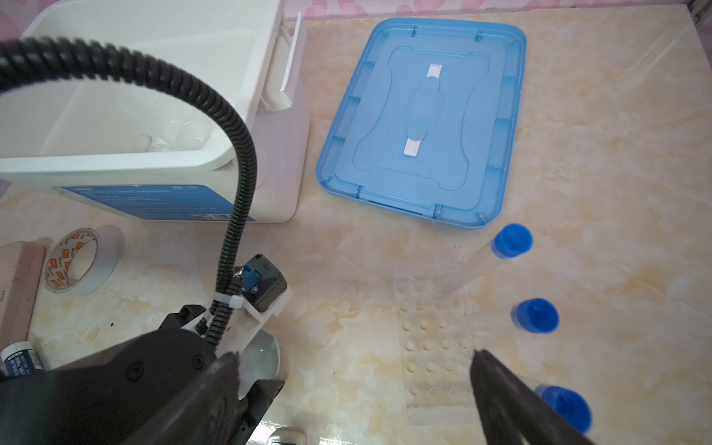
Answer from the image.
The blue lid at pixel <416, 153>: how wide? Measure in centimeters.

It's about 25.1 cm across.

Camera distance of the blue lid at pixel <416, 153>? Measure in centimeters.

Looks like 34.6 cm.

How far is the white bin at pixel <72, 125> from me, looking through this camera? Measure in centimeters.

The depth is 32.3 cm.

